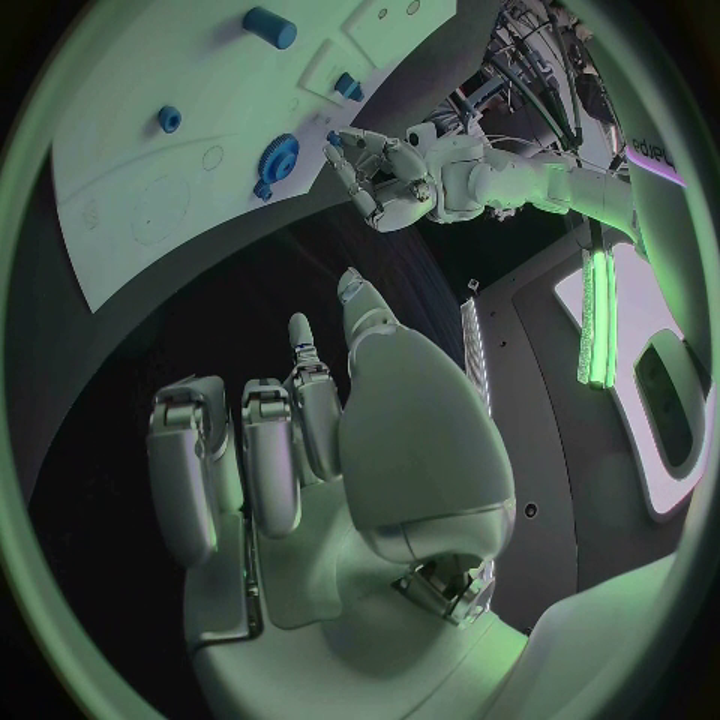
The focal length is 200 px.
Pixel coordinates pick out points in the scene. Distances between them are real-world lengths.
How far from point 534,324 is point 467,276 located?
4.068 ft

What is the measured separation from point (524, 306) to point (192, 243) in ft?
9.923

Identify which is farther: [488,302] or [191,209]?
[488,302]

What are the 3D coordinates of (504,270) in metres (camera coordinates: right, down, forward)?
(2.295, -1.089, 2.473)

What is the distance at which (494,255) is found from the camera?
240.7 centimetres

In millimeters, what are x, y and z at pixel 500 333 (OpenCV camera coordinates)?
(1831, -260, 2147)

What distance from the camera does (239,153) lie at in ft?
0.493

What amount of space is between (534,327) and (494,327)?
550mm

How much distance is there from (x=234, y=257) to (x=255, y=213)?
0.241ft

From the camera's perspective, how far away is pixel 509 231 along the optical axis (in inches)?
84.13

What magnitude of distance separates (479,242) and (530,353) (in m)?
1.453

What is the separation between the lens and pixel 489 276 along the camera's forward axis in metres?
2.616

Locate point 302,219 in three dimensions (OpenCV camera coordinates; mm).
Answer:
(-138, -295, 474)

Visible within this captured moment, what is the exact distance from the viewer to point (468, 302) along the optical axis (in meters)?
2.904

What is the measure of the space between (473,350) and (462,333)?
37.4 centimetres

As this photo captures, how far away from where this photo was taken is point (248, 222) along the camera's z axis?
0.298 m

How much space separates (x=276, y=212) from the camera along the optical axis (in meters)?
0.362

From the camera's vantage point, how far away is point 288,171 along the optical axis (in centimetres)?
21.9

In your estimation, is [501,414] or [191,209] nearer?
[191,209]

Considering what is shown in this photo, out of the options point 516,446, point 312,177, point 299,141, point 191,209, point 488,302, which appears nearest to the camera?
point 191,209

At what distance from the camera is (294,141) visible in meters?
0.190

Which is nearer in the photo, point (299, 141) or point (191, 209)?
point (191, 209)

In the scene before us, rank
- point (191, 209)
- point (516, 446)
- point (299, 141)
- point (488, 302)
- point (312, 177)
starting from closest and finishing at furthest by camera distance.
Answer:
point (191, 209)
point (299, 141)
point (312, 177)
point (516, 446)
point (488, 302)
